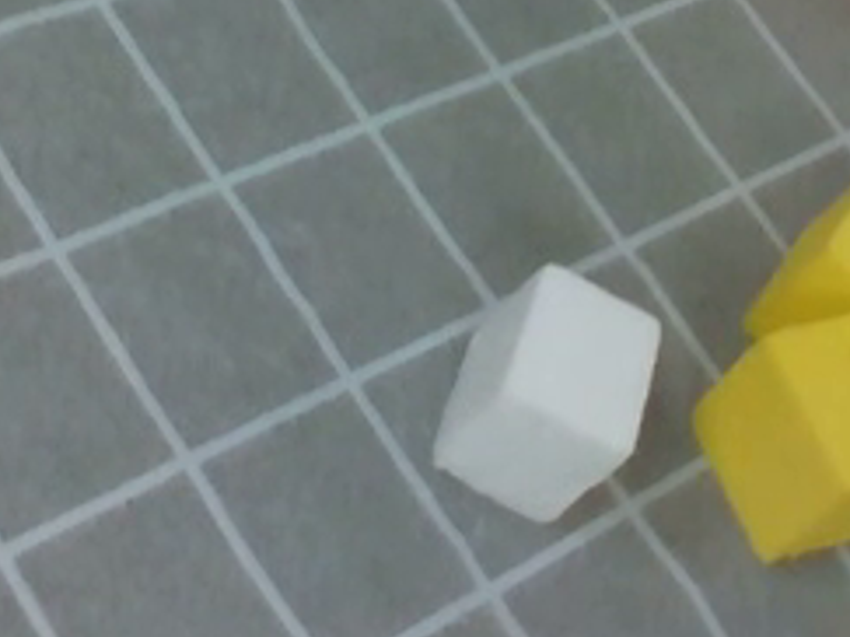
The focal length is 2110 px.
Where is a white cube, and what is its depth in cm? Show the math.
Pixel: (547, 397)
Edges: (497, 501), (604, 288)
Apparent size = √((604 − 497)² + (501 − 288)²) = 238 px
Real size ≈ 4.5 cm
Distance from the camera = focal length × real size / apparent size = 2110 × 4.5 / 238 = 39.9 cm
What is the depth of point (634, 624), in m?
0.402
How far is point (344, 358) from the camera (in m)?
0.409
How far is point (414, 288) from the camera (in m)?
0.425
